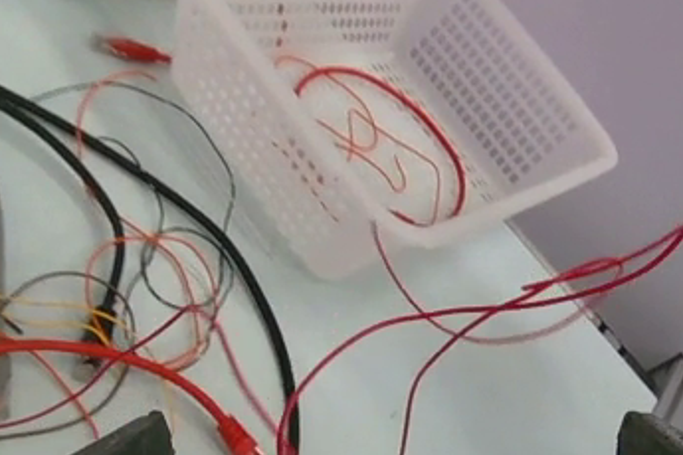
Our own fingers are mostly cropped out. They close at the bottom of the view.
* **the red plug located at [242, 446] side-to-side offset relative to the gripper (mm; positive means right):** -83
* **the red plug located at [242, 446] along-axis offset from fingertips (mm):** 142
